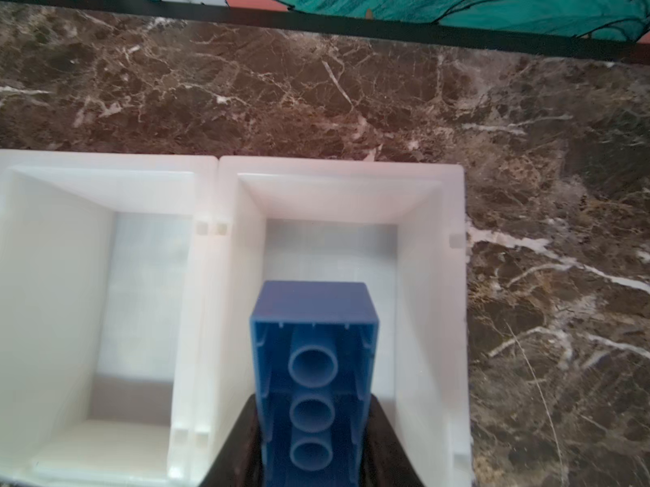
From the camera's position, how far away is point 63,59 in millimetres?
232

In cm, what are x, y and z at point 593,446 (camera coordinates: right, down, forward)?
(17.9, 12.7, 19.0)

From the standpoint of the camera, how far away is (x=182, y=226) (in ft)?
0.674

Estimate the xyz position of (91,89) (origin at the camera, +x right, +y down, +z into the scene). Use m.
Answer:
(-0.202, -0.124, 0.228)

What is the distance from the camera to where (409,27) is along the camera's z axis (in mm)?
259

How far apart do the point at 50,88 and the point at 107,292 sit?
181 millimetres

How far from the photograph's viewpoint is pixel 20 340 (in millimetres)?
133

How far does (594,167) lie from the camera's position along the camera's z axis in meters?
0.221

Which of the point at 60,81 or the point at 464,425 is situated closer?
the point at 464,425

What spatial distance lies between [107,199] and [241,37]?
0.554ft

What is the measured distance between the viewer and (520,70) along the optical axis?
233 mm

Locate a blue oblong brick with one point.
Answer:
(314, 337)

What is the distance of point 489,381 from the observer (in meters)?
0.196

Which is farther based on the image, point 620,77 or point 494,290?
point 620,77

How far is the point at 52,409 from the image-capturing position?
152mm

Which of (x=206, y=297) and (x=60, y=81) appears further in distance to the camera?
(x=60, y=81)

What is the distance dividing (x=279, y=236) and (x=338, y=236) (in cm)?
4.4

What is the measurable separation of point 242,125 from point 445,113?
163 millimetres
